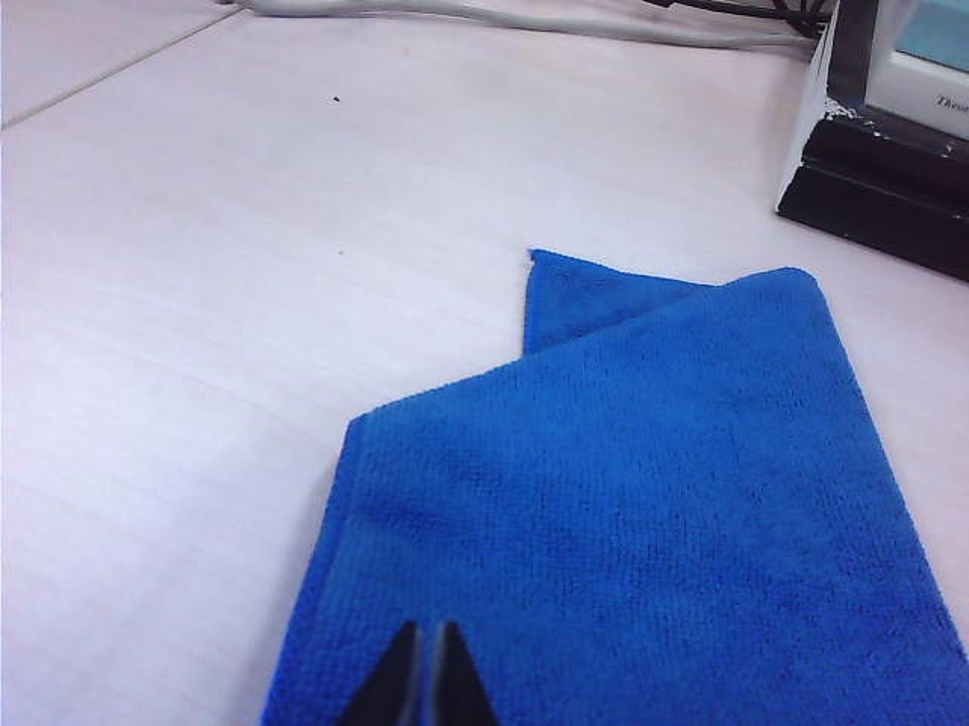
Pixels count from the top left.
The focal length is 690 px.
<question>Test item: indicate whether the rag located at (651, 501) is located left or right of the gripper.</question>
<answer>I'd say right.</answer>
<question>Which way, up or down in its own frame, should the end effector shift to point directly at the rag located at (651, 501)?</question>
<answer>Move down.</answer>
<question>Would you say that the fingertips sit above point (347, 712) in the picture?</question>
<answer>Yes.</answer>
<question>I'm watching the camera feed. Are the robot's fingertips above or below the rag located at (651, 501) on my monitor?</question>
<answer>The robot's fingertips appear below the rag located at (651, 501) in the photo.</answer>
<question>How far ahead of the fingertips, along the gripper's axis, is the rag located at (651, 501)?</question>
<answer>8.2 cm.</answer>
